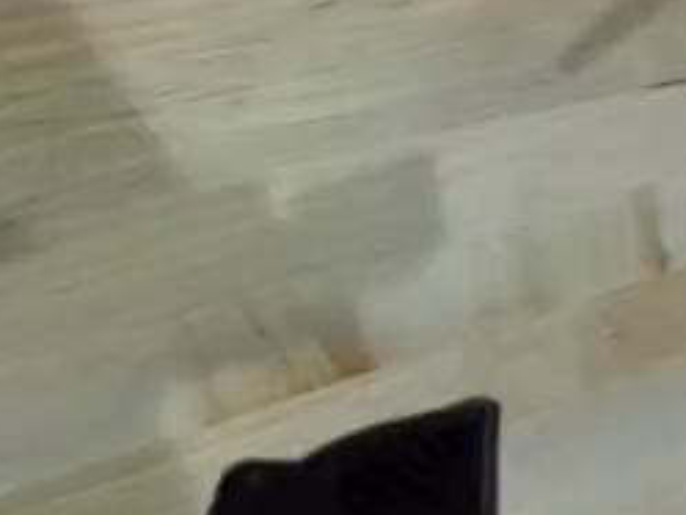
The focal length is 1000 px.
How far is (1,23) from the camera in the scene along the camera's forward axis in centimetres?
35.4

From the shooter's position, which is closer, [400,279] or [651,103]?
[400,279]

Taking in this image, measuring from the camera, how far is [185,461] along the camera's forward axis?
0.399 meters

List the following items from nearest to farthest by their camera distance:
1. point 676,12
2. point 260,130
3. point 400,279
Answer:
1. point 260,130
2. point 400,279
3. point 676,12

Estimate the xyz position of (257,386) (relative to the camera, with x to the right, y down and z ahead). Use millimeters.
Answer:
(-33, 52, 406)

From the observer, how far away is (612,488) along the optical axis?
49.2 cm

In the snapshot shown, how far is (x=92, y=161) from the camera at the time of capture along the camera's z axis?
1.215 feet

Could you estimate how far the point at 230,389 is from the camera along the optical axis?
40.2cm

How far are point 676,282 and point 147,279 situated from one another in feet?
0.853

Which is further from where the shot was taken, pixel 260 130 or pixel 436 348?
pixel 436 348

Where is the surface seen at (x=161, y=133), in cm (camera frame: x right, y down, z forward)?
(-6.3, -4.3, 37.8)

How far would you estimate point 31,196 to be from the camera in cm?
36.4

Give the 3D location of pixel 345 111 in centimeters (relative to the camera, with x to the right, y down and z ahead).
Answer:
(0.2, -5.7, 40.5)

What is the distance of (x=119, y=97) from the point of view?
1.218 ft

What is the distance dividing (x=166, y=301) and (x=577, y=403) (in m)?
0.205

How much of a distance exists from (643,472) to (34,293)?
0.308 meters

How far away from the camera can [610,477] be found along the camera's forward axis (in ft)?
1.611

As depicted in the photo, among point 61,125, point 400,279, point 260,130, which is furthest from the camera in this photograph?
point 400,279

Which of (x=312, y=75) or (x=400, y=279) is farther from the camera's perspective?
(x=400, y=279)

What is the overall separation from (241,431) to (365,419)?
53 mm

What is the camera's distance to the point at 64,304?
373 mm

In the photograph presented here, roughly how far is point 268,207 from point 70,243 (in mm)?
73

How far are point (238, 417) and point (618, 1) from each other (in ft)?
0.812
